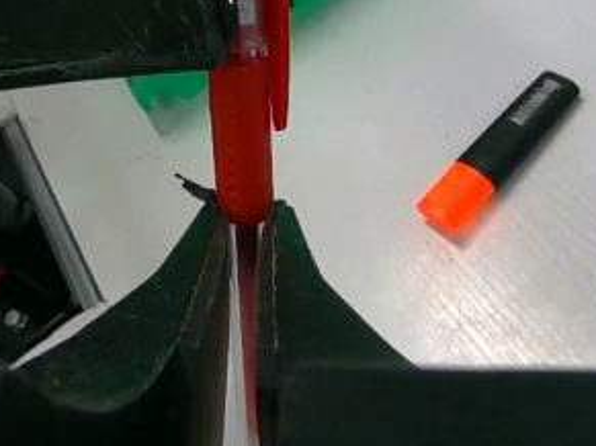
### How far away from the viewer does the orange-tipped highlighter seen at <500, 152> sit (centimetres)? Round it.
41

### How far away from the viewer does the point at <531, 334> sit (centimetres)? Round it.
38

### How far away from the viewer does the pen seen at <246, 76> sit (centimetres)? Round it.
13

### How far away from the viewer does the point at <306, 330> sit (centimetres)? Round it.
9

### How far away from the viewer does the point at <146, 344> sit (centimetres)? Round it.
8

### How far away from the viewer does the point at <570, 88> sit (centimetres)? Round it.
42

